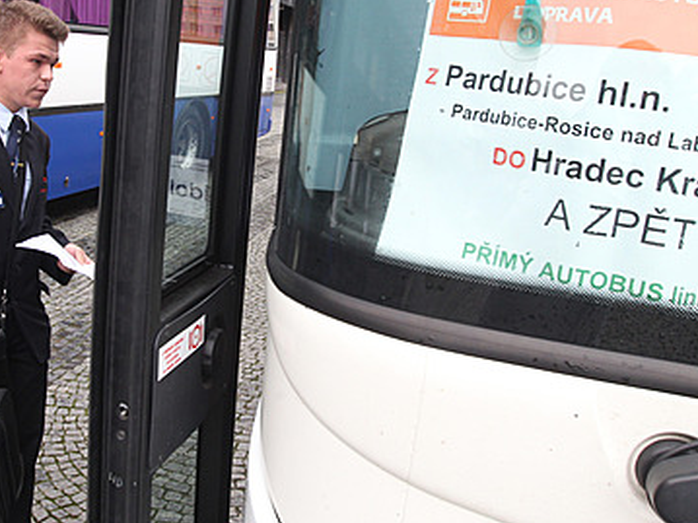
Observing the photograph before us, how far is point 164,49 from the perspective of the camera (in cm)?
139

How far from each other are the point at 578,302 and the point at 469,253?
0.17 metres

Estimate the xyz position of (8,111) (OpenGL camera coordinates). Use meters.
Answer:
(-1.05, 0.46, -2.47)

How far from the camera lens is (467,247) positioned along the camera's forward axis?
1.27 metres

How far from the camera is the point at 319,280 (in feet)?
4.72

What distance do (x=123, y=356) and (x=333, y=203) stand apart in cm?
50

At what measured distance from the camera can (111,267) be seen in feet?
4.95

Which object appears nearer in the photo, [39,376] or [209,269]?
[209,269]

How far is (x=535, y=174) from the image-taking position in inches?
47.8

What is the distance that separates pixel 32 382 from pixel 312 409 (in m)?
1.57

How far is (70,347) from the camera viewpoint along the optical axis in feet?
16.1

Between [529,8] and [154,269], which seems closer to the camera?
[529,8]

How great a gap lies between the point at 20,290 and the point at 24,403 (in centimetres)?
40

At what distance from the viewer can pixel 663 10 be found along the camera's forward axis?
1.12 meters

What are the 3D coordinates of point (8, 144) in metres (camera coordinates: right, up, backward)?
(-1.05, 0.36, -2.47)

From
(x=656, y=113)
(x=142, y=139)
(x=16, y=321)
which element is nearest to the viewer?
(x=656, y=113)

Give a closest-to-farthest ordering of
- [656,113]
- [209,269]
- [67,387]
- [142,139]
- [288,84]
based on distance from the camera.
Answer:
[656,113] → [142,139] → [288,84] → [209,269] → [67,387]

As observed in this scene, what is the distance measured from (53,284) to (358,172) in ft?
17.5

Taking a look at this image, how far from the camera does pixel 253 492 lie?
1.73 m

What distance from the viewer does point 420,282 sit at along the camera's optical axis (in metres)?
1.31

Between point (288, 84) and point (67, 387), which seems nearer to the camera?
point (288, 84)

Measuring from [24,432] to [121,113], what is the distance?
1.69 m

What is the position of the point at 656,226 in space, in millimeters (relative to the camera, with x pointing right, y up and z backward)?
(430, 49, -1170)
